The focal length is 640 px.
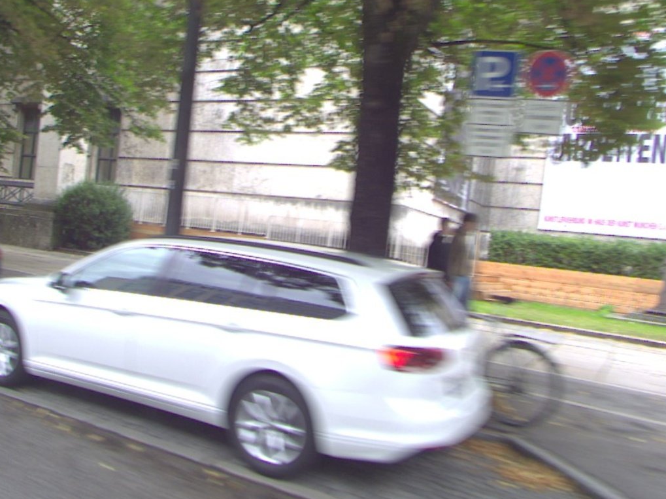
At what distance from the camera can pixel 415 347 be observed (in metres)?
3.96

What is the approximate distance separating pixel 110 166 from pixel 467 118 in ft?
75.7

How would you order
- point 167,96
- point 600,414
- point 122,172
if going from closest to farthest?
point 600,414 → point 167,96 → point 122,172

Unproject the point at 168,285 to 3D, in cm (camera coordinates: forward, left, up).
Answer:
(470, 123, -26)

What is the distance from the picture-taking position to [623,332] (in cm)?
1369

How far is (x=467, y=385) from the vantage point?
4.56 m

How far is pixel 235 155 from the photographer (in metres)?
23.4

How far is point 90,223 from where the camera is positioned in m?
20.0

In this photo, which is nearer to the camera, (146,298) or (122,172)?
(146,298)

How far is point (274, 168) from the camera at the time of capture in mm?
22668

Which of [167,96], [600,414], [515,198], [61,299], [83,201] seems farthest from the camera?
[515,198]

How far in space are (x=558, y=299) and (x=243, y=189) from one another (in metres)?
11.1

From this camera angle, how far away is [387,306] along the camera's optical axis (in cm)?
412

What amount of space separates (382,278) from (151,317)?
1.72 meters

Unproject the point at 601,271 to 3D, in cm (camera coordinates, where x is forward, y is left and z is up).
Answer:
(2277, -898, -71)

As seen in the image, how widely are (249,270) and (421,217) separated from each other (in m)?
17.7

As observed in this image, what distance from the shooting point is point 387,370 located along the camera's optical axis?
155 inches

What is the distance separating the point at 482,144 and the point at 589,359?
5.71m

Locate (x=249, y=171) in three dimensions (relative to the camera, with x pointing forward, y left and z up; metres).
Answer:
(23.08, 3.05, 2.72)

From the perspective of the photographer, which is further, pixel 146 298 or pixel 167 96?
pixel 167 96

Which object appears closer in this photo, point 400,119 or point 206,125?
point 400,119

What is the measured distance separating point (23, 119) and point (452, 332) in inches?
1163

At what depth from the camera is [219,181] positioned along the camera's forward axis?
77.6 feet
